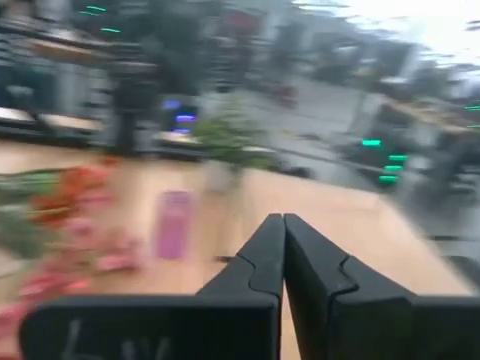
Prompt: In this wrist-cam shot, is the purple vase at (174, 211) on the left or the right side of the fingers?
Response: The answer is left.

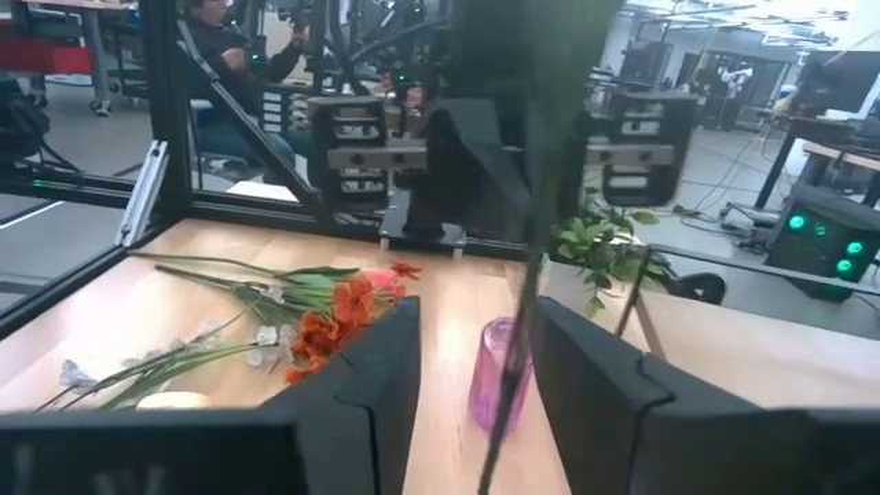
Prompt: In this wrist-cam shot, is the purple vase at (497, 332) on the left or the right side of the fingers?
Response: The answer is right.

